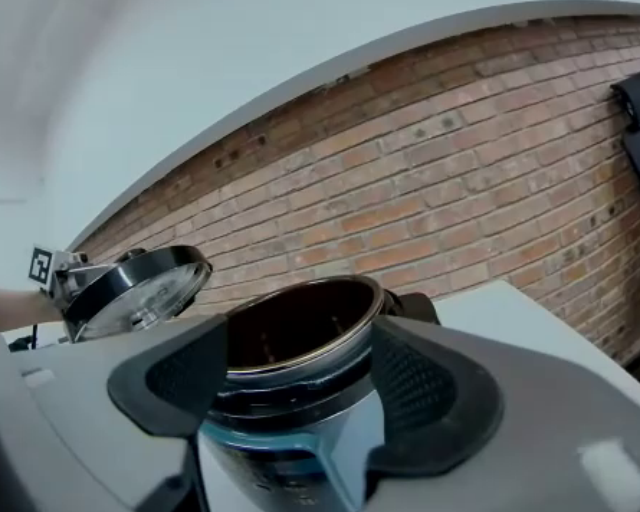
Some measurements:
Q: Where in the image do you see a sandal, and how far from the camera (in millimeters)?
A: I'd need a view that shows the sandal, and this one doesn't.
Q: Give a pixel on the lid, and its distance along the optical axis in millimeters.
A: (x=134, y=279), 193 mm
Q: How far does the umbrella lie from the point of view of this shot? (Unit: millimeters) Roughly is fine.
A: I'd need a view that shows the umbrella, and this one doesn't.
